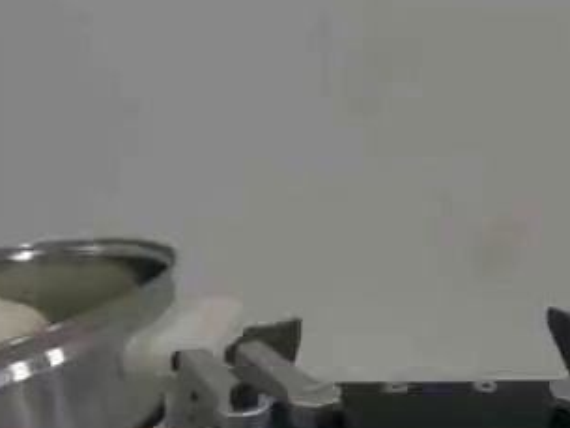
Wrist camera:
Give an estimate of the distance between the spot at pixel (498, 290) and the spot at pixel (90, 425).
A. 471 millimeters
B. 129 millimeters
C. 67 millimeters
D. 246 millimeters

A

The spot at pixel (90, 425) and the spot at pixel (213, 94): which is further from the camera?
A. the spot at pixel (213, 94)
B. the spot at pixel (90, 425)

A

Find the distance between the spot at pixel (296, 299) and the camera.
A. 715 millimeters
B. 1382 millimeters

A

distance from camera to the spot at pixel (531, 202)?
A. 1028 millimeters
B. 629 millimeters

B

How far do you reckon the spot at pixel (296, 299) is from the spot at pixel (531, 202)?
A. 462 millimeters
B. 288 millimeters

B

Between the spot at pixel (352, 114) and the spot at pixel (213, 94), what's the distance?
A. 154 millimeters
B. 33 millimeters
C. 92 millimeters
D. 55 millimeters

A

